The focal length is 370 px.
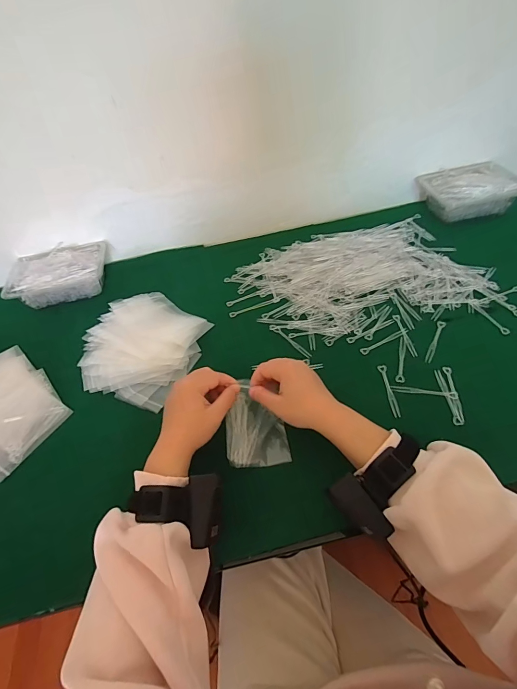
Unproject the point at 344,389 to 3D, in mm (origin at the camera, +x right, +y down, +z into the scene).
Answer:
(121, 64, 511)

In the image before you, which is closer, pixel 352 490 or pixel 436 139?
pixel 352 490

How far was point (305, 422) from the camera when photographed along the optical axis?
0.423 metres

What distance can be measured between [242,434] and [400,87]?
74.0 cm

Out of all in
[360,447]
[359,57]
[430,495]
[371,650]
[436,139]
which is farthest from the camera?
[436,139]

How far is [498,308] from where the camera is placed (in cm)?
56.5

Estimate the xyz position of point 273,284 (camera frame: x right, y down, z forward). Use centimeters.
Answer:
(2.8, -10.8, 66.7)

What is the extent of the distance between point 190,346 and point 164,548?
0.309 m

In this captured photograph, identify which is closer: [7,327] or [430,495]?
[430,495]

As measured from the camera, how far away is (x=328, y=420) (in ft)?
1.362

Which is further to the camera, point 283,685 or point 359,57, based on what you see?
point 359,57

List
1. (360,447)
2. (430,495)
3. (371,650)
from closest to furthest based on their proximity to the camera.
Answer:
(430,495) < (360,447) < (371,650)

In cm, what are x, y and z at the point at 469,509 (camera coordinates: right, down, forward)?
(19.7, 15.4, 33.1)

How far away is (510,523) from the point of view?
0.313 meters

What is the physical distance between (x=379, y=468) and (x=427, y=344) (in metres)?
0.252

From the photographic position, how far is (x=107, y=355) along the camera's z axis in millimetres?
563

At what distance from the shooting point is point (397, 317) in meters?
0.585

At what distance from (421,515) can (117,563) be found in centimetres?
28.5

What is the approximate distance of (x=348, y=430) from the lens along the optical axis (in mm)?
404

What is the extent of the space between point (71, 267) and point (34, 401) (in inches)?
10.90

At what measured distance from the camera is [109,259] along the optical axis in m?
0.758

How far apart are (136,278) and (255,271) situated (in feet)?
0.770

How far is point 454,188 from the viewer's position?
699 mm
